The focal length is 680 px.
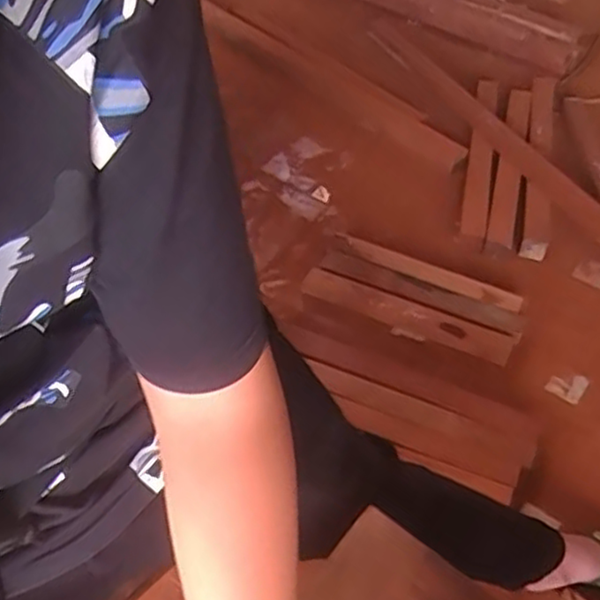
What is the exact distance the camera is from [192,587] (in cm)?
37.0

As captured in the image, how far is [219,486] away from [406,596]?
272 mm

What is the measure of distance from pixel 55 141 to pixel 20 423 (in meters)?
0.186

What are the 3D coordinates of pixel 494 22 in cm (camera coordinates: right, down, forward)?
(60.5, -86.2, 210.3)

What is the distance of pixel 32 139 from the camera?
239mm

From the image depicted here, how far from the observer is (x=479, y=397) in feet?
3.970

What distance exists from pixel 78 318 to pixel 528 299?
1.268 m

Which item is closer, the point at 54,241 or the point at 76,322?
the point at 54,241

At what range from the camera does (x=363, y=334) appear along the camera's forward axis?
1.340m

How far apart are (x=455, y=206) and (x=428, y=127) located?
280 mm

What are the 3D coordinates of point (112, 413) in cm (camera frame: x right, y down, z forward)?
(-11.3, 6.8, 41.1)

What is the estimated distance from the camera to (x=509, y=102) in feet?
6.060

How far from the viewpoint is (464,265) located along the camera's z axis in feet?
5.048

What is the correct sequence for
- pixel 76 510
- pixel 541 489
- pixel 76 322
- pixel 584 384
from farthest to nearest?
pixel 584 384 → pixel 541 489 → pixel 76 510 → pixel 76 322

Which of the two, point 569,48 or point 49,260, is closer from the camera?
point 49,260

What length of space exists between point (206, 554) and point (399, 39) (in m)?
1.916

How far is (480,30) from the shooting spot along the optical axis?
2.157m

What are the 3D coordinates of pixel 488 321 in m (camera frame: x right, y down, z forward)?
(0.377, 0.043, 1.354)

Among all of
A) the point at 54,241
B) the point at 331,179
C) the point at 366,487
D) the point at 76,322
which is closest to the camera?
the point at 54,241

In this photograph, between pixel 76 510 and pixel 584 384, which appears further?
pixel 584 384

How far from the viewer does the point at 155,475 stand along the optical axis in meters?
0.443

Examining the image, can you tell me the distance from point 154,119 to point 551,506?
1.031 m

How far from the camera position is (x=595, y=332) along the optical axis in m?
1.357
